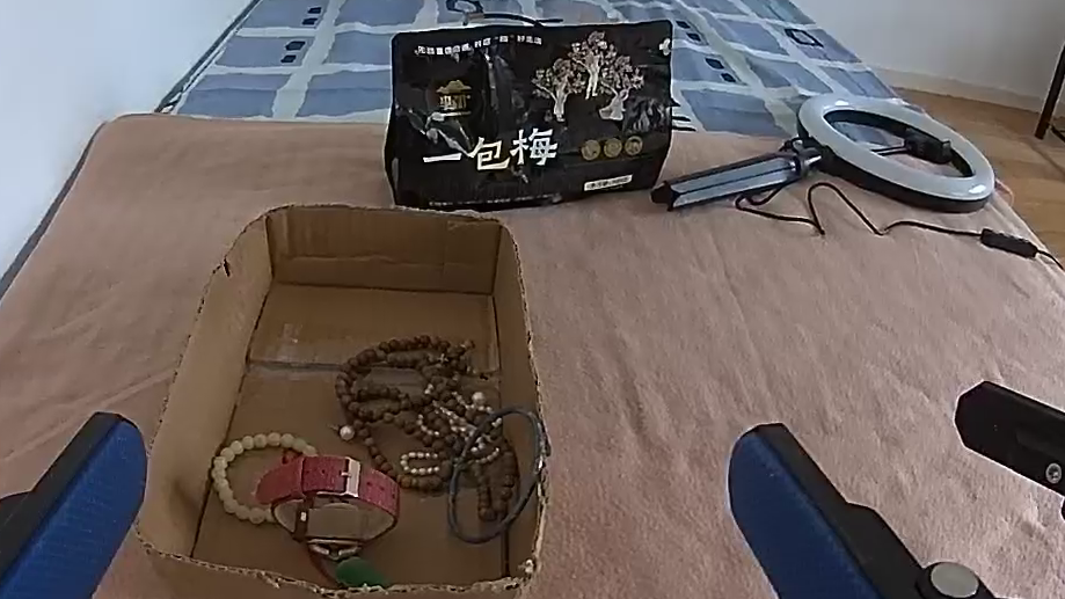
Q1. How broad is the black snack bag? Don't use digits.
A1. fifteen centimetres

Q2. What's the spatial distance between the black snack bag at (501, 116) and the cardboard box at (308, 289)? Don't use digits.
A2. twenty centimetres

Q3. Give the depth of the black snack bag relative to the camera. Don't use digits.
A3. fifty-five centimetres

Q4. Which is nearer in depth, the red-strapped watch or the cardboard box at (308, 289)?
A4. the red-strapped watch

